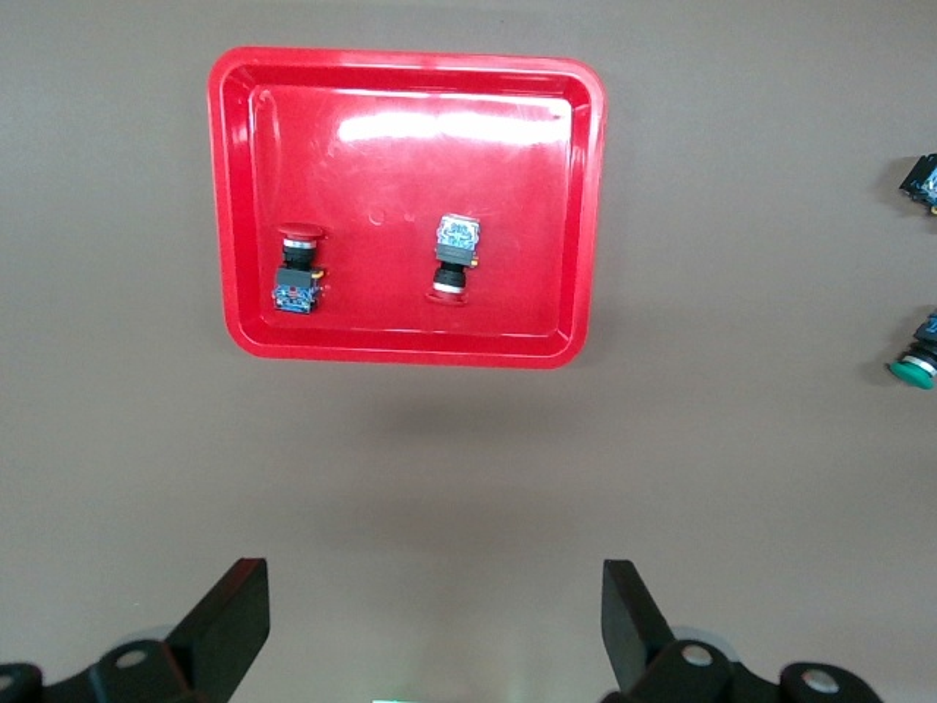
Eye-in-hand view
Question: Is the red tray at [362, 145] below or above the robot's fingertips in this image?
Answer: Above

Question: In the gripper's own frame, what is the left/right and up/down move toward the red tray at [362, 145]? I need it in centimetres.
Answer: Left: 8.9 centimetres / up: 22.0 centimetres

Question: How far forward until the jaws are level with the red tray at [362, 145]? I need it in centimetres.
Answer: Approximately 36.0 centimetres

